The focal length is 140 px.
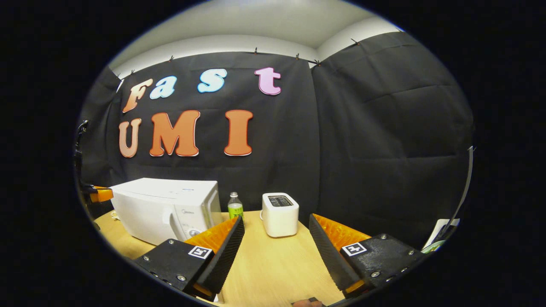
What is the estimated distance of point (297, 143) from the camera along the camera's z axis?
88.4 centimetres

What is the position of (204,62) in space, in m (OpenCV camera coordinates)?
(-0.516, -0.785, 0.678)

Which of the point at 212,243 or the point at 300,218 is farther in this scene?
the point at 300,218

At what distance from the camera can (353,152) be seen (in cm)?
70.2

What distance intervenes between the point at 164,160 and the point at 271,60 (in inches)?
44.18

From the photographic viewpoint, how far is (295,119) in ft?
2.928

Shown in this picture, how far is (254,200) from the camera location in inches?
30.89

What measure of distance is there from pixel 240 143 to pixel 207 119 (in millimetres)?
260

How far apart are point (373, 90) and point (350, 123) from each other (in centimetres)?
29.1

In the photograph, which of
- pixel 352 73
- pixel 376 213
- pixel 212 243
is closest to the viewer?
pixel 212 243

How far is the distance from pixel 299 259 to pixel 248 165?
0.607m

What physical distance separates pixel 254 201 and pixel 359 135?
76.8 centimetres

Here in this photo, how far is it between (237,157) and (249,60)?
0.838 m

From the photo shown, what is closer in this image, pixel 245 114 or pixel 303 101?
pixel 245 114

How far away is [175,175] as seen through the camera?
65.1 centimetres

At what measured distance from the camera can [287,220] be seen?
446mm

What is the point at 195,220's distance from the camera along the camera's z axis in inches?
10.45

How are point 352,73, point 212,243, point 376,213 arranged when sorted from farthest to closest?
point 352,73 > point 376,213 > point 212,243

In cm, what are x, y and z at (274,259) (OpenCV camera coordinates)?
(0.3, 36.9, 32.0)

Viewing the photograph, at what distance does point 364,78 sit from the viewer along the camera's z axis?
1.900 ft

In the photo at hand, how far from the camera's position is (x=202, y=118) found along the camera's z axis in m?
0.699

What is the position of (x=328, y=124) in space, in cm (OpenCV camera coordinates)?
(38.1, -25.5, 88.4)
